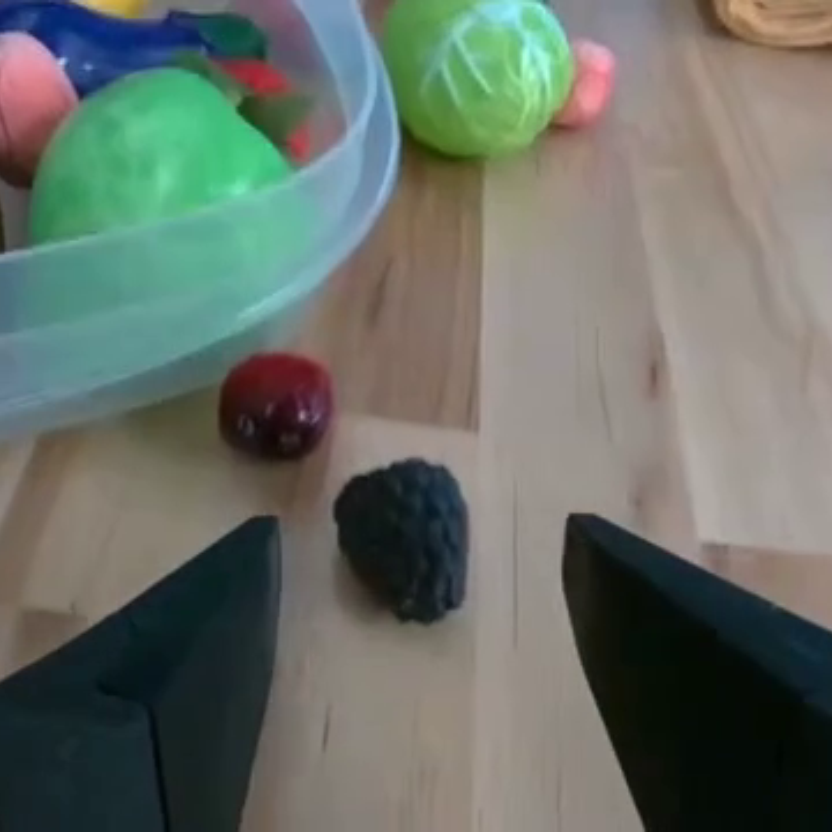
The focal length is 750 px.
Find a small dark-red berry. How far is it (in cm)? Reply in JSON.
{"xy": [278, 405], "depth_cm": 13.9}
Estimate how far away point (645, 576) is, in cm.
8.2
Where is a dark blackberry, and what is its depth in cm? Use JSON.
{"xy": [403, 537], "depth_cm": 12.4}
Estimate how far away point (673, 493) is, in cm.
15.2
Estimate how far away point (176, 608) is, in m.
0.075
